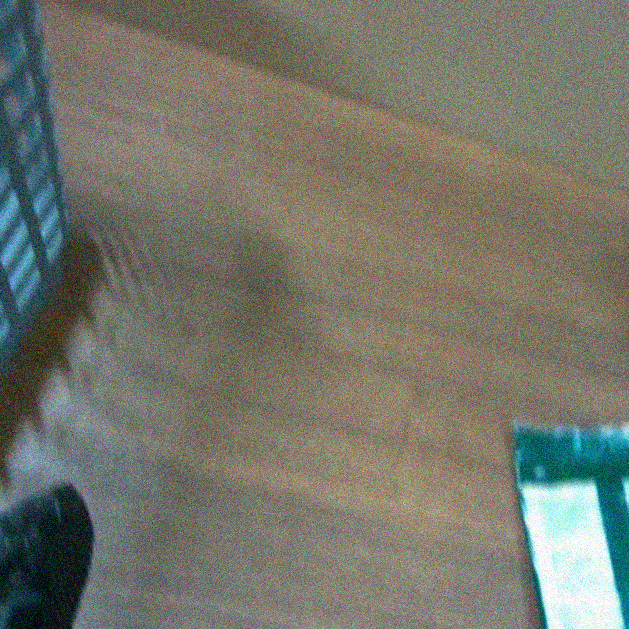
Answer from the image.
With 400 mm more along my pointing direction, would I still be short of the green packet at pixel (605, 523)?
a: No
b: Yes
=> a
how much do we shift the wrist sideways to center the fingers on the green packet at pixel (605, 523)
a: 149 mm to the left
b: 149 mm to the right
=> b
